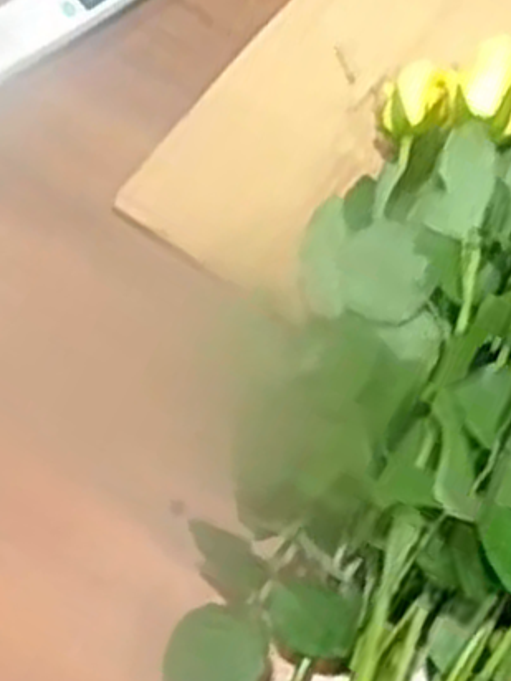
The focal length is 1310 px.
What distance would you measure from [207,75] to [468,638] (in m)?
0.34

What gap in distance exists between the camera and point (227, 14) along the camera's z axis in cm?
74.0

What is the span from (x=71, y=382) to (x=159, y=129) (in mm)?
145

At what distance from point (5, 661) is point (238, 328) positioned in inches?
7.73

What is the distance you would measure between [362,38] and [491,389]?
0.26m

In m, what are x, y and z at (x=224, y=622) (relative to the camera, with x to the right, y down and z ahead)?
(-0.014, 0.124, 0.569)

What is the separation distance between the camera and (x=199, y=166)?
2.282 feet

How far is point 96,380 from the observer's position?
0.66 m

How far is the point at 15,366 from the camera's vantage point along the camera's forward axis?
66.8 cm

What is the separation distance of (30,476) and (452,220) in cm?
23.8

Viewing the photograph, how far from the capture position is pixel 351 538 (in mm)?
570

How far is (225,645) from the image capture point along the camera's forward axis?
0.57m

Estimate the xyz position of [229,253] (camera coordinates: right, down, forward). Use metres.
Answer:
(-0.013, -0.044, 0.682)

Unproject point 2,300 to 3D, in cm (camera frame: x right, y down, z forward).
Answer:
(-12.9, -2.0, 68.1)

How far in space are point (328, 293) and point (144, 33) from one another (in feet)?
0.68

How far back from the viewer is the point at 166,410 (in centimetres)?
64.4

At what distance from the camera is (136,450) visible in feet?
2.10

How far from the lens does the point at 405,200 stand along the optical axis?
2.020 ft
